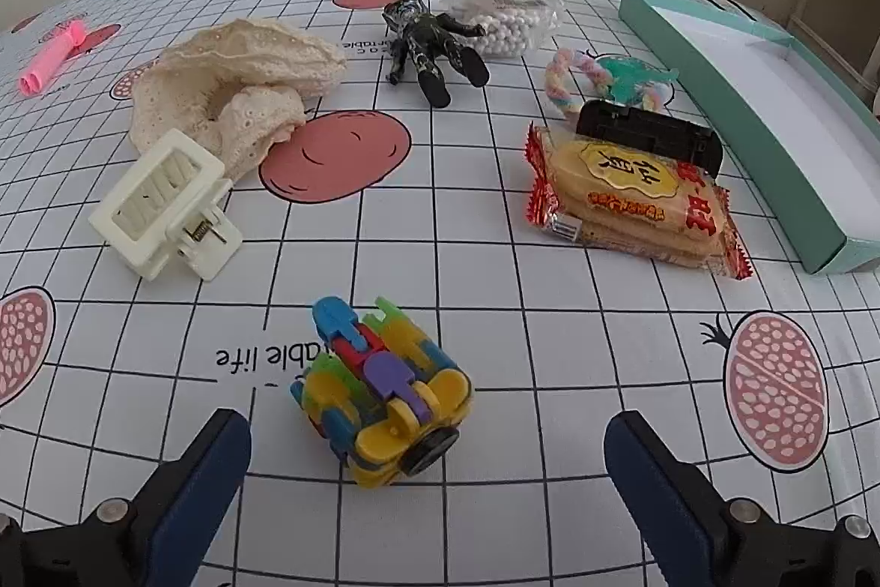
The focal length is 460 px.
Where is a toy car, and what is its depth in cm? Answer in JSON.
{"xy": [382, 393], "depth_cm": 9.8}
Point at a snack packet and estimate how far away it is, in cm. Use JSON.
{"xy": [598, 193], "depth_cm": 15.7}
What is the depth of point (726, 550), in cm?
5.7
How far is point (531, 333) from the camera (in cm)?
15.1
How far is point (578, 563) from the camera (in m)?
0.108
